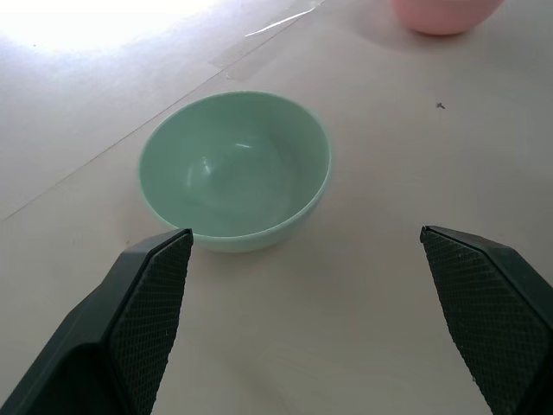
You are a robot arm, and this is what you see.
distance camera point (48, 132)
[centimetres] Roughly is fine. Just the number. 32
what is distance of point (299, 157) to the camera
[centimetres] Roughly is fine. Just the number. 25
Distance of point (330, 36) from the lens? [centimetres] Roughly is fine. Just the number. 38
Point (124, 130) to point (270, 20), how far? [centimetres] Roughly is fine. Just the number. 23
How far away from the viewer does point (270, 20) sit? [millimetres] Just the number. 413
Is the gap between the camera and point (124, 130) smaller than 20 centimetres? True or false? false
